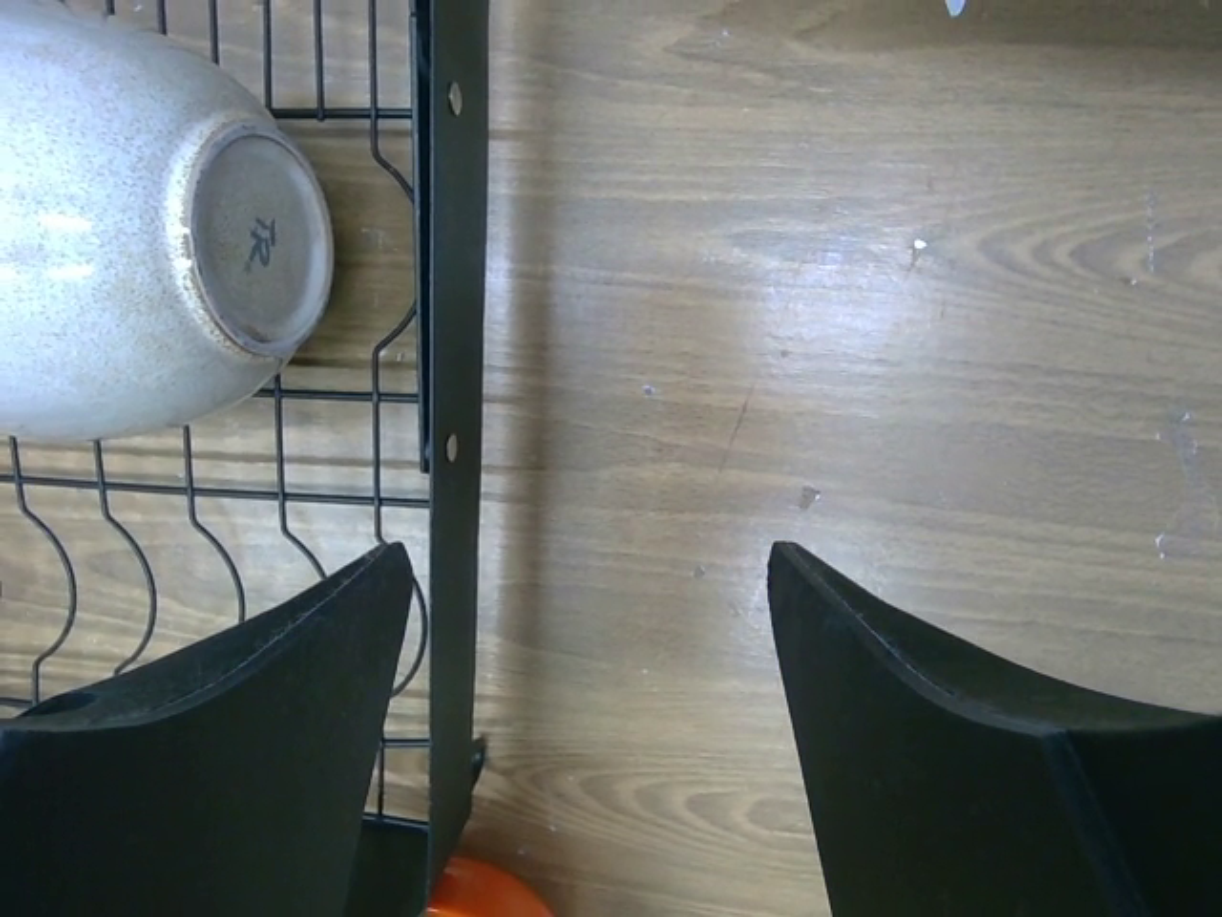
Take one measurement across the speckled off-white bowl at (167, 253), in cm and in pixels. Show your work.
Physical span ≈ 9.7 cm
Opposite edges: (166, 39), (166, 426)
Span in the image = 426 − 39 = 387 px
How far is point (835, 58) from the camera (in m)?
0.234
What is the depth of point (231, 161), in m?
0.182
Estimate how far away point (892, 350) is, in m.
0.248
